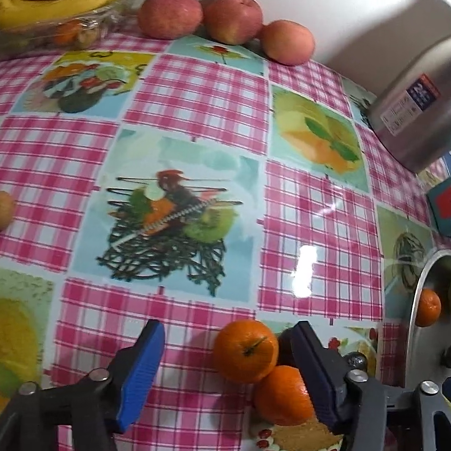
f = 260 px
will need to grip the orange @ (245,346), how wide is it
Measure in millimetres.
I'd put it at 35 millimeters.
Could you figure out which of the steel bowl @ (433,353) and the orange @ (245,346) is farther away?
The steel bowl is the more distant one.
